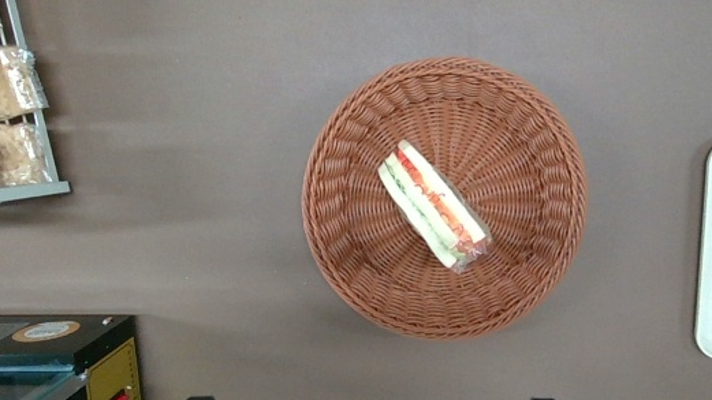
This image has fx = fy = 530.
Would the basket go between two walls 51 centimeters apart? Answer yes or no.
yes

